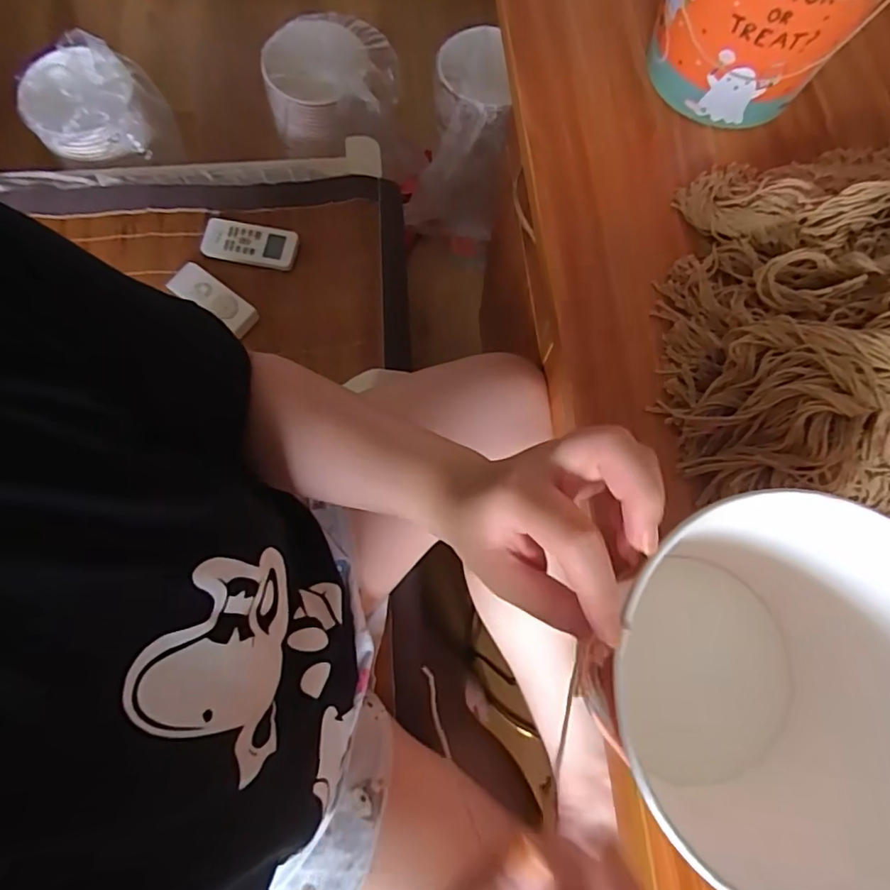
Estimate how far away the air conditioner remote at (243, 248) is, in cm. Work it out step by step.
Opposite edges: (202, 236), (297, 253)
Physical span: about 13.0 cm
Span in the image = sqrt((297 - 202)^2 + (253 - 236)^2) = 97 px
Focal length: about 570 px
Distance = focal length * physical span / span in the image = 570 * 13.0 / 97 = 76.4 cm
